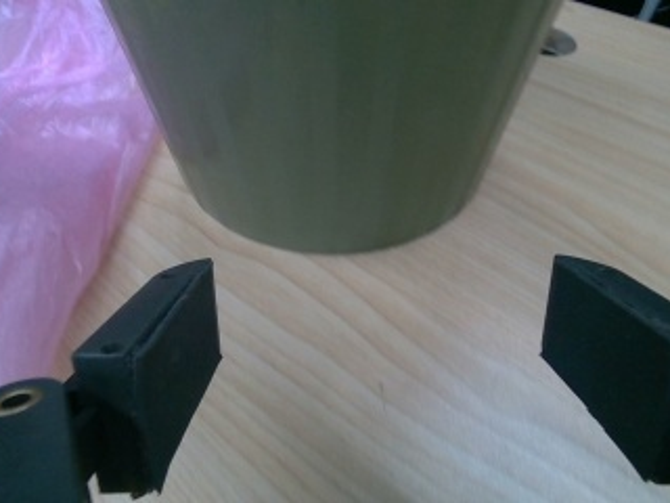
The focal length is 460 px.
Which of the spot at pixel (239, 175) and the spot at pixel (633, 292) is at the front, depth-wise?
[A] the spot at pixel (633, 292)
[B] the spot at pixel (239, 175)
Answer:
A
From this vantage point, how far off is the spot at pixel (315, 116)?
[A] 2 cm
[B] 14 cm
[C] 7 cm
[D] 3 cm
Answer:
B
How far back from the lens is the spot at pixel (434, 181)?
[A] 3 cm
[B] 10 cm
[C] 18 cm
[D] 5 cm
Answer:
C
